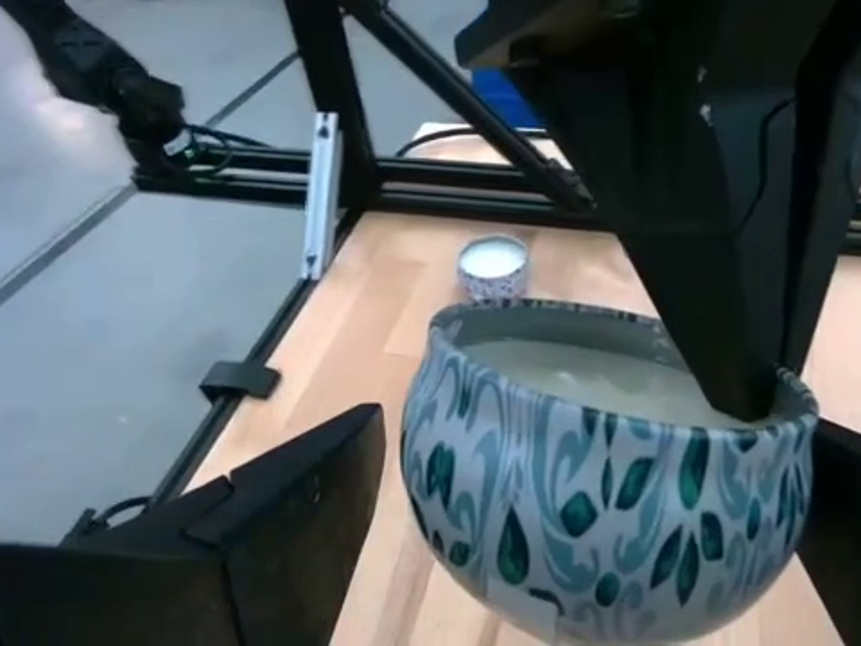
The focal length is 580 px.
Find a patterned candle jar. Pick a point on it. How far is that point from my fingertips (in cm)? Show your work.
Where the fingertips would meet: pixel (566, 425), depth ≈ 10.9 cm
Patterned candle jar: pixel (608, 503), depth ≈ 6.3 cm
Ahead = object depth − fingertip depth = 6.3 − 10.9 = -4.6 cm
Right of the fingertips ≈ 0.0 cm
Down from the fingertips ≈ 0.1 cm
Straight-line distance = √(ahead² + right² + down²) = √((-4.6)² + 0.0² + 0.1²) = 4.6 cm
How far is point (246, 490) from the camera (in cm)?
7.0
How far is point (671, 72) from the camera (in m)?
0.081
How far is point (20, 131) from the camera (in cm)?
279.7
